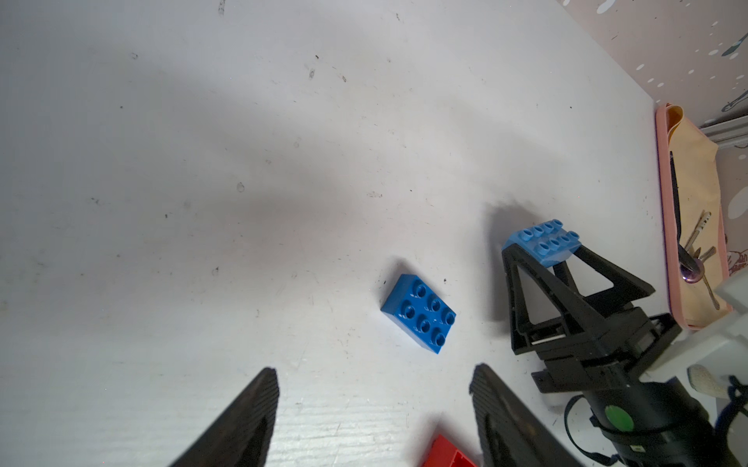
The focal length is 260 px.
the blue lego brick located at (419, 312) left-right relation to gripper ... Right.
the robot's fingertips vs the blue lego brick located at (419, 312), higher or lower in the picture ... Lower.
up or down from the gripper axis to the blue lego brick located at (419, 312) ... Down.
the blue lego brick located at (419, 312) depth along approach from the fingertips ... 8 cm.
